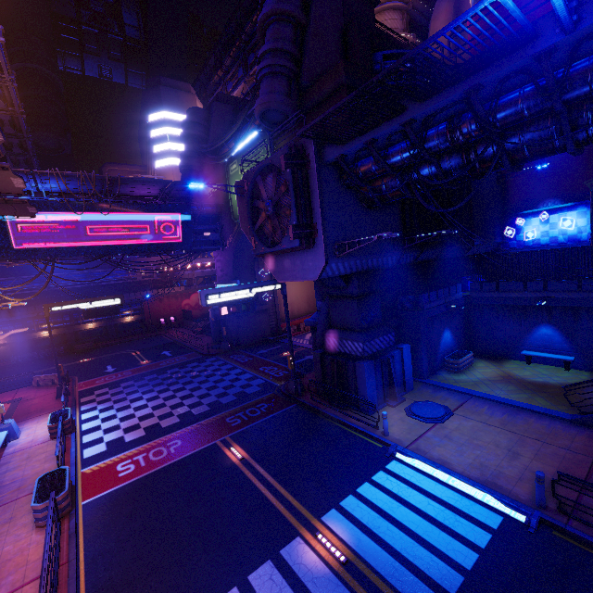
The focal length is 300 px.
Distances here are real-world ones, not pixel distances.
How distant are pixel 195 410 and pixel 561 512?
16980mm

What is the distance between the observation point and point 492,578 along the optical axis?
23.8 feet

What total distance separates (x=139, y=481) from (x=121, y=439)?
4.50 metres

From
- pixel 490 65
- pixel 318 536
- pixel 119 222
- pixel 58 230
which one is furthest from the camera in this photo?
pixel 119 222

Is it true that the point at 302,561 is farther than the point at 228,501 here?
No

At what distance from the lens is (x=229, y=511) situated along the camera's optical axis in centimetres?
1022

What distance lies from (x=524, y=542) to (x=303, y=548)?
238 inches

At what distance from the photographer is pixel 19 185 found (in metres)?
12.5

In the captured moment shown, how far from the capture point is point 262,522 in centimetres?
965

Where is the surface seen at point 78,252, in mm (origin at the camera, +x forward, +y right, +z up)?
(24188, -17800, 3590)

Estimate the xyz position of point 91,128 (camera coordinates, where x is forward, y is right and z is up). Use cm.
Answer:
(6844, -4737, 3882)

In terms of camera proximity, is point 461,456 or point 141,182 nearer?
point 461,456

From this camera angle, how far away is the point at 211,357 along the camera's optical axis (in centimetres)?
2986

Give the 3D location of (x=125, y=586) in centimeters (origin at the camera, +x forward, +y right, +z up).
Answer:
(811, -468, -792)

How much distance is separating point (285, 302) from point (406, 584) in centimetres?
1328

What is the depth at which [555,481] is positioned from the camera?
8523mm

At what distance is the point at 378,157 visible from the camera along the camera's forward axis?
11086mm

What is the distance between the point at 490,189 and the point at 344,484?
77.2ft

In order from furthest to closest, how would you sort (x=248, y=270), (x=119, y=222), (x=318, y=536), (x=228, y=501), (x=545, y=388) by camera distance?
1. (x=248, y=270)
2. (x=119, y=222)
3. (x=545, y=388)
4. (x=228, y=501)
5. (x=318, y=536)

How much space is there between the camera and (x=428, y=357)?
1855 cm

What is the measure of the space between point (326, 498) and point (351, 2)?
28.5 meters

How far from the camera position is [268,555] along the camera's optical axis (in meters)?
8.51

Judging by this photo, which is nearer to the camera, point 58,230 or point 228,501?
point 228,501
